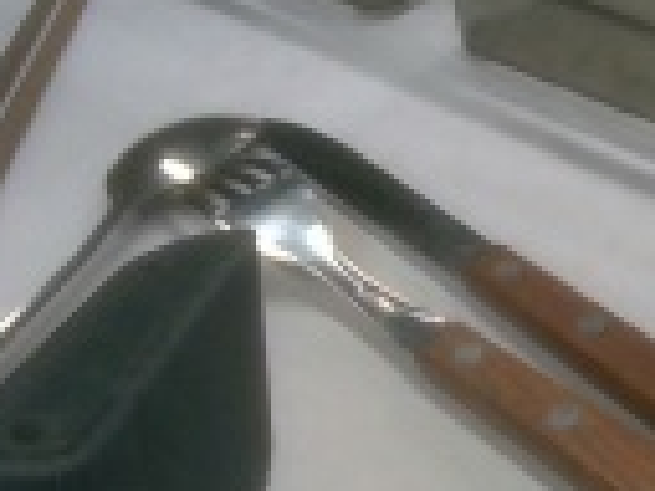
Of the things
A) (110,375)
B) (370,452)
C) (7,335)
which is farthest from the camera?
(7,335)

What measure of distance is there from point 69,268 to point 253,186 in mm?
51

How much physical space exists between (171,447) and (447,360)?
15.5 cm

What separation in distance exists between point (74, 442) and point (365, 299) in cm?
18.9

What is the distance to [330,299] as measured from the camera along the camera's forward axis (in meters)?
0.266

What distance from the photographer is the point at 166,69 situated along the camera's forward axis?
1.194 feet

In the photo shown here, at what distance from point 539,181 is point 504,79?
0.163 feet

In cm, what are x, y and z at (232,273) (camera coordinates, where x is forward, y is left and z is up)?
(9.5, 0.7, -0.2)

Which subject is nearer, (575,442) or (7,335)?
(575,442)

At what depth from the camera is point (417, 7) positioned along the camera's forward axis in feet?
1.182

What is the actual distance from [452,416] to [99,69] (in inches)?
7.62

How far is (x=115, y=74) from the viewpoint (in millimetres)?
366

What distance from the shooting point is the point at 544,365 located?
0.232 meters

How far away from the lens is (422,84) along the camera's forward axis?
328 millimetres

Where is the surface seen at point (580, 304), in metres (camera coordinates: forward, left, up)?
(0.232, -0.054, -0.013)

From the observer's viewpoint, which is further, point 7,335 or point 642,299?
point 7,335

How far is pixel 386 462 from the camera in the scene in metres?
0.226

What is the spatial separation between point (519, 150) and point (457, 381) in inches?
3.48

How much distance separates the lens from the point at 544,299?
0.773 ft

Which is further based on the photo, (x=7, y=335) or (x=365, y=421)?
(x=7, y=335)

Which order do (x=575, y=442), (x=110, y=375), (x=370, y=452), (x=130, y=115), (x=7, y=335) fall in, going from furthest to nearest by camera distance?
(x=130, y=115)
(x=7, y=335)
(x=370, y=452)
(x=575, y=442)
(x=110, y=375)

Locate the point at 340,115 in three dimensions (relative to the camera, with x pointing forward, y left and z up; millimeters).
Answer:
(324, -5, 38)

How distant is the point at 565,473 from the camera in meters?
0.208
